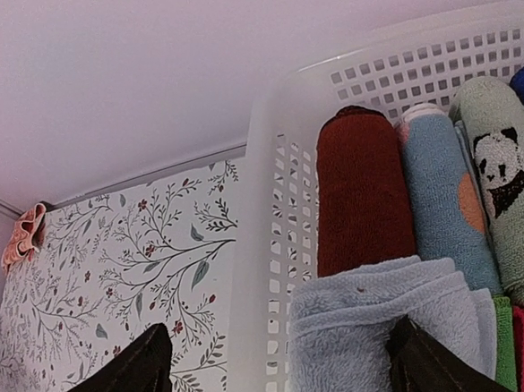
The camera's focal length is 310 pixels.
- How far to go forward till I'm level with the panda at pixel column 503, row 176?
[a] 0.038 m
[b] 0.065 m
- b
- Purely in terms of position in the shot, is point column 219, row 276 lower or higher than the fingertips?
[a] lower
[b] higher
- b
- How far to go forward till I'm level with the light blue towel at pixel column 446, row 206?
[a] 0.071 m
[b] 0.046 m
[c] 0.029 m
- a
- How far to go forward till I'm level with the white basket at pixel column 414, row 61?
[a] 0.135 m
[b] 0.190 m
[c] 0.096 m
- a
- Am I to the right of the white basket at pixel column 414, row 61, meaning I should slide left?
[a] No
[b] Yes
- a
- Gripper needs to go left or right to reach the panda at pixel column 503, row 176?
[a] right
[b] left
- a
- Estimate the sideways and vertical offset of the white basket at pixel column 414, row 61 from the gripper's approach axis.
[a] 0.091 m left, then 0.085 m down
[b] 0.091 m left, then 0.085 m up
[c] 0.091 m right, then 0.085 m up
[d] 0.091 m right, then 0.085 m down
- c
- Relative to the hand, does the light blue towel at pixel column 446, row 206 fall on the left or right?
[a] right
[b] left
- a
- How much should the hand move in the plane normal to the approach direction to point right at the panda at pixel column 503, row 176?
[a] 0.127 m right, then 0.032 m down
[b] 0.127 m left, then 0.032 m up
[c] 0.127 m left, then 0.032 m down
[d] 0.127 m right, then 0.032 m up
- d
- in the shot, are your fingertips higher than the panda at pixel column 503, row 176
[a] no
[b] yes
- a
